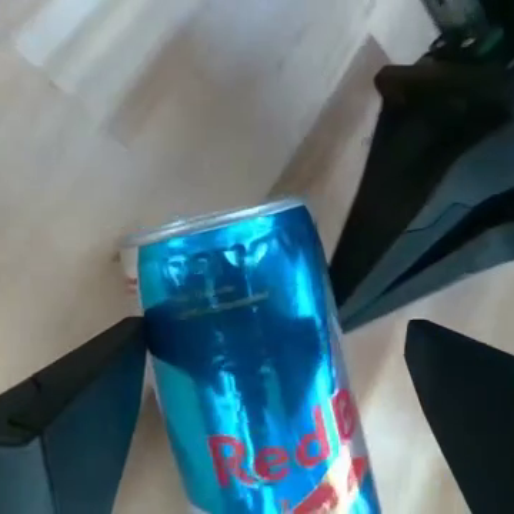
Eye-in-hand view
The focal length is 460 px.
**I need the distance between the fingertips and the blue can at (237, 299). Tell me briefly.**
0.020 m, roughly.

